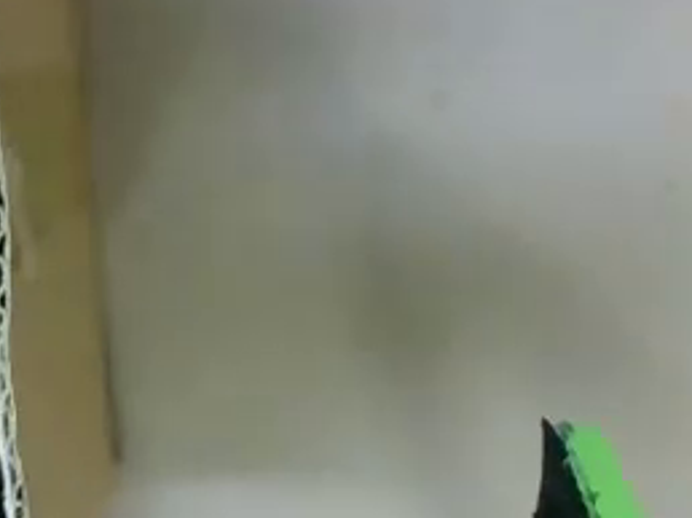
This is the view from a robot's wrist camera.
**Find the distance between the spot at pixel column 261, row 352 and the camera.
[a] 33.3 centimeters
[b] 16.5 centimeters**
a

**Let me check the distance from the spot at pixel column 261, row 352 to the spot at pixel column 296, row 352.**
1.2 centimeters

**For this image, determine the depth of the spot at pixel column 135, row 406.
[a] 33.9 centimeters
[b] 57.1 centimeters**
a

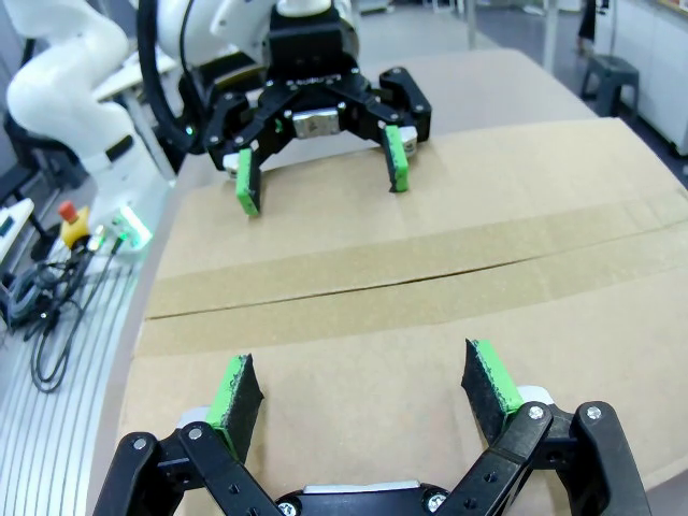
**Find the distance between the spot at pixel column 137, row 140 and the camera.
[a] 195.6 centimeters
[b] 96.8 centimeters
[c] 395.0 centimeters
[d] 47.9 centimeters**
d

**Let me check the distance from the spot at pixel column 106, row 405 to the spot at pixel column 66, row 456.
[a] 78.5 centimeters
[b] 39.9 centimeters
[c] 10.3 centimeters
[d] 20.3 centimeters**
d

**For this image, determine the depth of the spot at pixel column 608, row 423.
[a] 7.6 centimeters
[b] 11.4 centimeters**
a

